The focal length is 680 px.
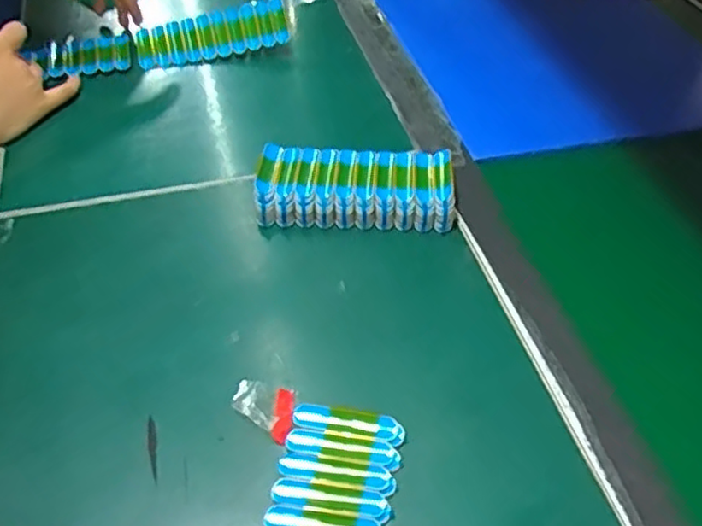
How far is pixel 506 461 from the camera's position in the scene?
39.3 centimetres

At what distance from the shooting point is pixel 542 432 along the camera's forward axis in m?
0.405

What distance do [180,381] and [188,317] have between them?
0.050 m

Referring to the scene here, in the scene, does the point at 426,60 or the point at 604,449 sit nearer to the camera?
the point at 604,449

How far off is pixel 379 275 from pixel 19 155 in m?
0.339

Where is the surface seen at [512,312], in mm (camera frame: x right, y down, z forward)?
(113, 35, 469)

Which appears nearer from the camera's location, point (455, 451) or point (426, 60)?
point (455, 451)

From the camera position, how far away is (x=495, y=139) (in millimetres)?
622

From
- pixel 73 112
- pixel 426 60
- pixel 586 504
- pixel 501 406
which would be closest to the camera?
pixel 586 504

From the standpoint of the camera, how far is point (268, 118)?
30.18 inches

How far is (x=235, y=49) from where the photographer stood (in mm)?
680

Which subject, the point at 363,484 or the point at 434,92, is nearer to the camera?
the point at 363,484

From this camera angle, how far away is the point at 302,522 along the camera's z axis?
1.202ft

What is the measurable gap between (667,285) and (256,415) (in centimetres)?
54.5

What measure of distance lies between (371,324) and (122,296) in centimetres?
17.4

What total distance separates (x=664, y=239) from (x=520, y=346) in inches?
14.73

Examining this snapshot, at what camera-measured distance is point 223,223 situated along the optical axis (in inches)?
21.50

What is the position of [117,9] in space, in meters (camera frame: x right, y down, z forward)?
(-0.257, -0.280, 0.764)

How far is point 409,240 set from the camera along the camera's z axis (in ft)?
1.723

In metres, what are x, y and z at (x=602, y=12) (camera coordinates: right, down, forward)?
(0.306, -0.305, 0.810)

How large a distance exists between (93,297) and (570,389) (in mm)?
326

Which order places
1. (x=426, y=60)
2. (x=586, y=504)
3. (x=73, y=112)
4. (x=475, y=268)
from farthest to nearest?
(x=426, y=60) → (x=73, y=112) → (x=475, y=268) → (x=586, y=504)

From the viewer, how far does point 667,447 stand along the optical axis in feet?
2.593
